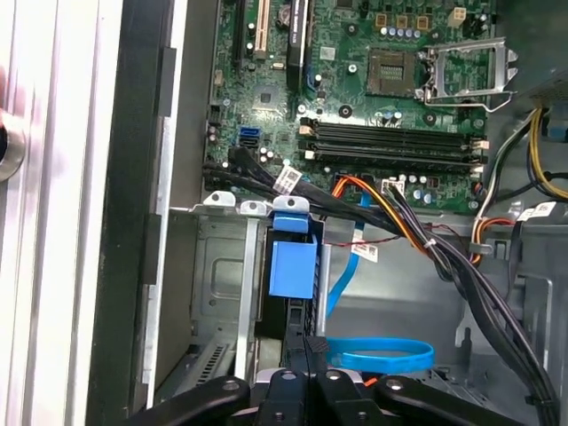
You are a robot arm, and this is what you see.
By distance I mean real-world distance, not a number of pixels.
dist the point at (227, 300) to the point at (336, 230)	11.8 cm
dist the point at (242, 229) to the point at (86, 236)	14.9 cm
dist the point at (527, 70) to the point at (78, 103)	39.0 cm
